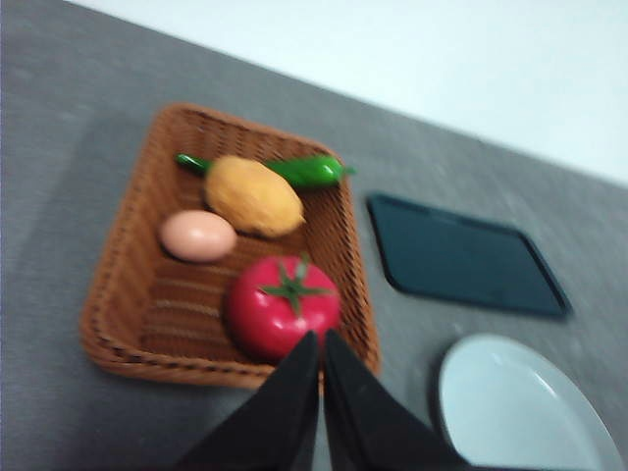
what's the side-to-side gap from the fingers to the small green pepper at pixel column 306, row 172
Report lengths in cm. left by 1.6 cm
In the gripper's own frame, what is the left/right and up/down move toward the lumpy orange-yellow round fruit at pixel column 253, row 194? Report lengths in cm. left by 6.0 cm / down by 3.1 cm
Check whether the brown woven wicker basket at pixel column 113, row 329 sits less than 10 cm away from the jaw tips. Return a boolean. false
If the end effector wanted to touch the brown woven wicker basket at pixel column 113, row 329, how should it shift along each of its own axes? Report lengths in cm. left by 12.6 cm / down by 7.6 cm / forward by 12.8 cm
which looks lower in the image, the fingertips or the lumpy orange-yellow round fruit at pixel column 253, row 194 the fingertips
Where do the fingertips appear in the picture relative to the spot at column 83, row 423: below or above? above
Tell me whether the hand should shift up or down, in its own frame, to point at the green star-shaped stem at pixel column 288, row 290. down
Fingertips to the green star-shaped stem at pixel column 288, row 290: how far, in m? around 0.189 m
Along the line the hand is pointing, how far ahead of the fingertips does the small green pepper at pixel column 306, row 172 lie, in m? around 0.337 m
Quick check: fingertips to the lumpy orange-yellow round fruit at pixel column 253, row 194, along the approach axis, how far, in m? around 0.271 m
